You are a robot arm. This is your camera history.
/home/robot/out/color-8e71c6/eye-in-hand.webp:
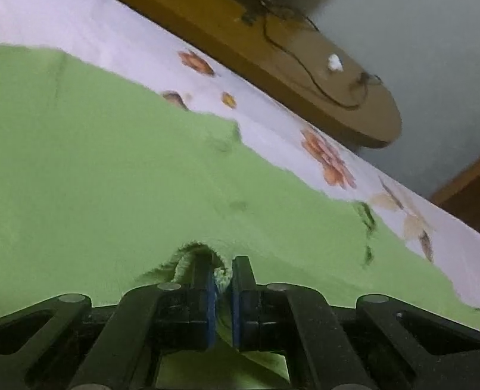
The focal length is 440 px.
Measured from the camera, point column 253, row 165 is 30.8 centimetres away.
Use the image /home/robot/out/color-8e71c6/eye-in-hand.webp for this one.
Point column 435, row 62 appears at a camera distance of 116.4 centimetres.
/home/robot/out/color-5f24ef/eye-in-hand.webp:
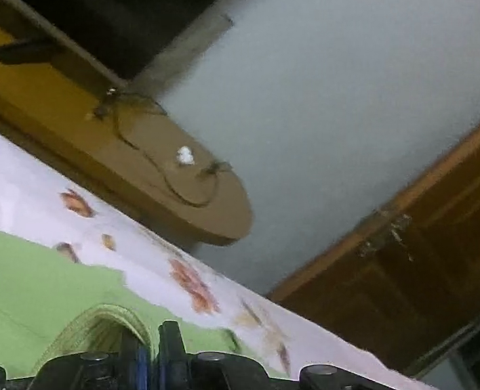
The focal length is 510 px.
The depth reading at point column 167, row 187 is 91.5 centimetres.
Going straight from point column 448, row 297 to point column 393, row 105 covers 91.2 centimetres.
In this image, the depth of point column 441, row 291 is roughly 187.4 centimetres.
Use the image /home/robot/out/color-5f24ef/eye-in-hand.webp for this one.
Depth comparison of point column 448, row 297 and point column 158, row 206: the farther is point column 448, row 297.
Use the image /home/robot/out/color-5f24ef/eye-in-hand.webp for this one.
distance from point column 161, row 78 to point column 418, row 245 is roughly 107.4 centimetres
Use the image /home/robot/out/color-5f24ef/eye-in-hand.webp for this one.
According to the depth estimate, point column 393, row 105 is 143.8 centimetres from the camera.
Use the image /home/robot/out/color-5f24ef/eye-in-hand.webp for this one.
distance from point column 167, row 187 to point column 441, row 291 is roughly 139.3 centimetres
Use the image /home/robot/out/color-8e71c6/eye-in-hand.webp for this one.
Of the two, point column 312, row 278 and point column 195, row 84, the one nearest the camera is point column 312, row 278.
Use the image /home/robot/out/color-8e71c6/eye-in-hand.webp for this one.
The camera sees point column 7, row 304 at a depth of 14.2 centimetres.
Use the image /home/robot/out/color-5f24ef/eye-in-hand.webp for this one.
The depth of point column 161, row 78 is 105.7 centimetres.
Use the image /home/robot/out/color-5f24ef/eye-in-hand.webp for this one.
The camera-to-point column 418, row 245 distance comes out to 167.0 centimetres.
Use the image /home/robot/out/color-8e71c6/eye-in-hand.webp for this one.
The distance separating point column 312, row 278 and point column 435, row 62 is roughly 111.2 centimetres.
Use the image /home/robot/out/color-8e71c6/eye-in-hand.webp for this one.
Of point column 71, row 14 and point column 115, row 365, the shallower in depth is point column 115, row 365.
